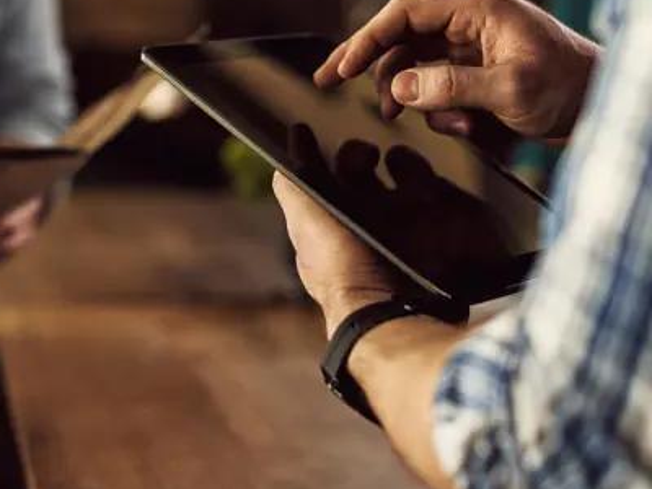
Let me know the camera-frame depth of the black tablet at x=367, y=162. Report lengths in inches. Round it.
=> Roughly 46 inches from the viewpoint.
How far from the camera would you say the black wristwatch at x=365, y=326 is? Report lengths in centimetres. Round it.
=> Roughly 104 centimetres.
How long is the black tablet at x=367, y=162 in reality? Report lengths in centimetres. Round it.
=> That's around 25 centimetres.
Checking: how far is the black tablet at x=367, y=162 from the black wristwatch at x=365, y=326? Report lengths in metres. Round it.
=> That's roughly 0.16 metres.
